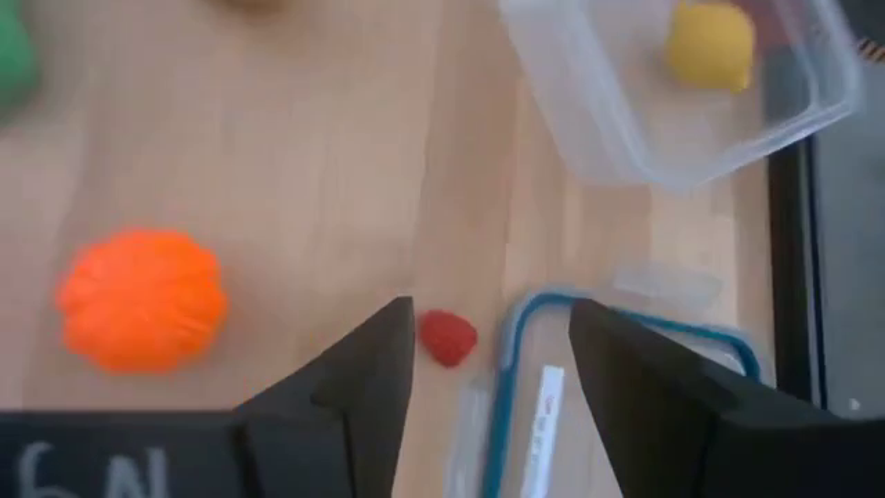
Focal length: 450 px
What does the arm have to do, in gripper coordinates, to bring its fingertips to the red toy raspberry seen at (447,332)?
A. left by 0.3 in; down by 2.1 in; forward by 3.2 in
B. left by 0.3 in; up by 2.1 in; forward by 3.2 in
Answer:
A.
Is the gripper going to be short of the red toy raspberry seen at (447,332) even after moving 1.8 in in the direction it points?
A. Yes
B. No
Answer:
A.
